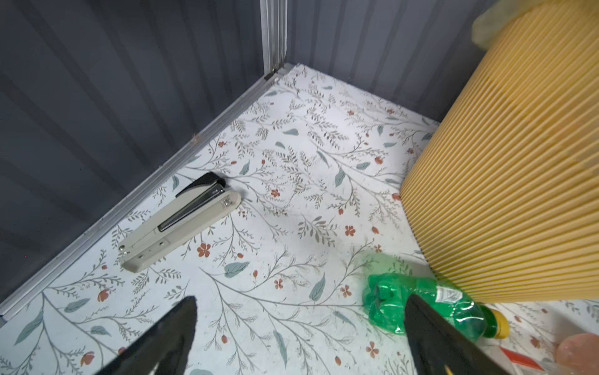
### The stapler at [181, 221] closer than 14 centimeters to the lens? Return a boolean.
false

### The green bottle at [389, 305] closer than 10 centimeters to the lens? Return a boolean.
false

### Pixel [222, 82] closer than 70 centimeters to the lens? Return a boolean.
true

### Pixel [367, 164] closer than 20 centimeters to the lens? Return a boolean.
false

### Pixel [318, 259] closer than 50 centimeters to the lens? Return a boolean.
true

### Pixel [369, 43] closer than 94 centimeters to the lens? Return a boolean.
true

